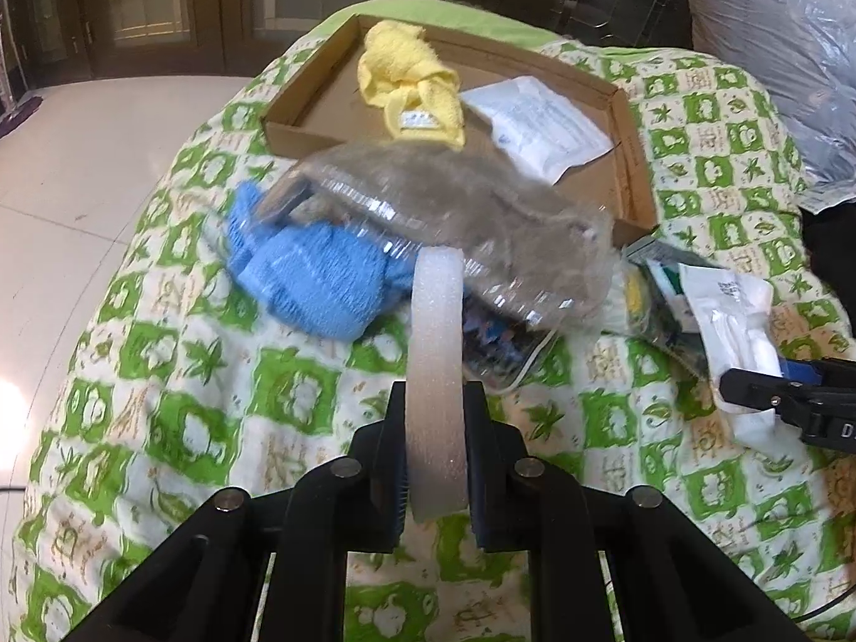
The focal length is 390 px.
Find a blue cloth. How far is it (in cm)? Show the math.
Location: (320, 276)
Opposite edges: (284, 321), (331, 224)
Apparent span = √((331 − 284)² + (321 − 224)²) = 108 px
True span ≈ 4.9 cm
Depth = focal length × true span / apparent span = 390 × 4.9 / 108 = 17.7 cm
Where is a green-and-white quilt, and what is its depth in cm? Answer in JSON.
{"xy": [188, 392], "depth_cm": 14.3}
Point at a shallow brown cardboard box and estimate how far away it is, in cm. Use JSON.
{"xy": [320, 110], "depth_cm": 28.4}
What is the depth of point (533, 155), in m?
0.284
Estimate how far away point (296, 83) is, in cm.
25.2
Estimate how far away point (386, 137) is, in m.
0.279
